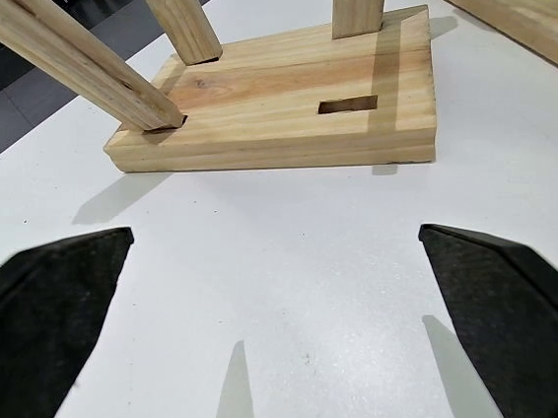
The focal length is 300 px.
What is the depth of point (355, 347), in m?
0.134
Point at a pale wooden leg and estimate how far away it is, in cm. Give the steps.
Position in the image: (54, 42)
Opposite edges: (62, 82), (93, 36)
Apparent span = sqrt((93 - 62)**2 + (82 - 36)**2) = 55 px
True span ~ 3.2 cm
Distance from the camera = focal length * true span / apparent span = 300 * 3.2 / 55 = 17.5 cm
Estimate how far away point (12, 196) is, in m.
0.298
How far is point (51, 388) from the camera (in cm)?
6.4
